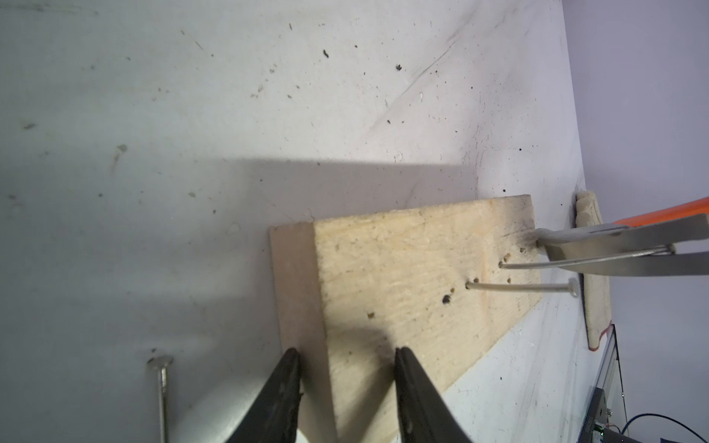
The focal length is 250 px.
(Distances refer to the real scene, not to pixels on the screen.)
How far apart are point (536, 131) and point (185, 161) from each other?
1.379 feet

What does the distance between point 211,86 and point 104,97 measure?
33mm

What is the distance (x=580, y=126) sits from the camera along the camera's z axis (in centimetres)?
57.6

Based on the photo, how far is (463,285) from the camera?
0.436ft

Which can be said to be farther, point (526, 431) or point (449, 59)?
point (526, 431)

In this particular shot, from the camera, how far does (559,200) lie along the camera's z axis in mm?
401

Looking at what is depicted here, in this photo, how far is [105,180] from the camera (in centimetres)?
7.9

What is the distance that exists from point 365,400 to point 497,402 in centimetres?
20.9

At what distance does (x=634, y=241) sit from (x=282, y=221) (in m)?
0.206

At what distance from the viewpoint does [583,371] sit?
0.416 meters

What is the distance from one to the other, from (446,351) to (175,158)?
0.448ft

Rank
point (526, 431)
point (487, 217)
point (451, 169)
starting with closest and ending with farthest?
point (487, 217)
point (451, 169)
point (526, 431)

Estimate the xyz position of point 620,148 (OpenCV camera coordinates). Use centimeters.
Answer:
(55.6, -14.2, 53.6)

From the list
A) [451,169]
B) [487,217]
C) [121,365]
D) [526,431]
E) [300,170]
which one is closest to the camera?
[121,365]

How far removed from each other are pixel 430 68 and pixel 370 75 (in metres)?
0.071

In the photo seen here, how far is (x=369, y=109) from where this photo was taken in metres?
0.152

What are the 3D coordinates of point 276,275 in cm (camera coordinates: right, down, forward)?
(-3.3, 2.1, 10.7)

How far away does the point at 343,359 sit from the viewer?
0.276 ft

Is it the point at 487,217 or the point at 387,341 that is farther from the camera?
the point at 487,217

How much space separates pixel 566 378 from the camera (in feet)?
1.172

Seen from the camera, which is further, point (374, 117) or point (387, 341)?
point (374, 117)

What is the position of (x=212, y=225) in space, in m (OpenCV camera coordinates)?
(-0.055, 0.001, 0.097)

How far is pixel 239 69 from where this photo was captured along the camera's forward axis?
4.16 inches
